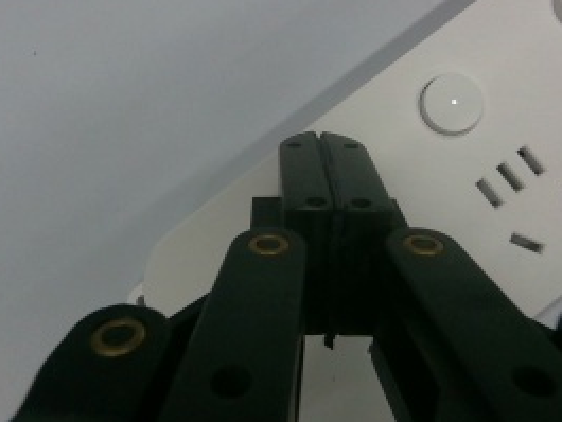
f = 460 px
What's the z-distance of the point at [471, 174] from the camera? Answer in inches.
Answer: 4.2 in
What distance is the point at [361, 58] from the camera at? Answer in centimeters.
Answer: 14.3 cm
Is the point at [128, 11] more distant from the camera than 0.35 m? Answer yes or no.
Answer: No
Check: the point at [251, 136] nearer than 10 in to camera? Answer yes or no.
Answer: Yes
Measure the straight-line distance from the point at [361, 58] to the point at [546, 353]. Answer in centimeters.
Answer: 10.9 cm
